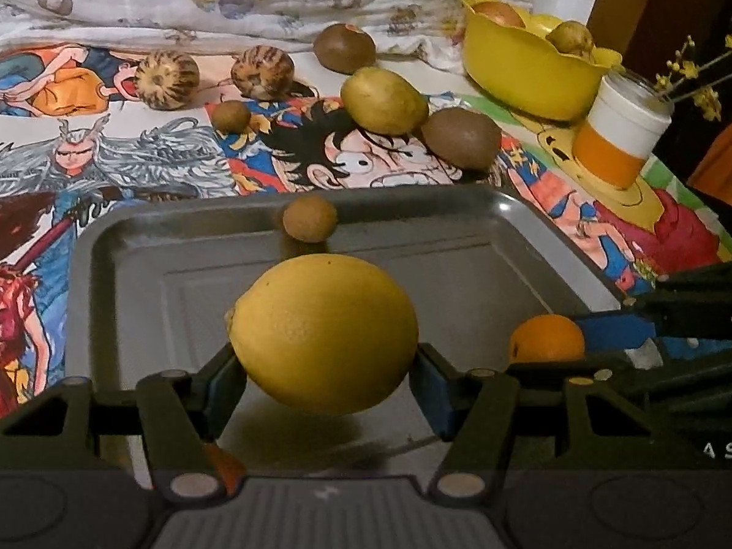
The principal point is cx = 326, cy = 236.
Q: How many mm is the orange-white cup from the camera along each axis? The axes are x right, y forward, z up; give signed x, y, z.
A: (283, 348, 115)
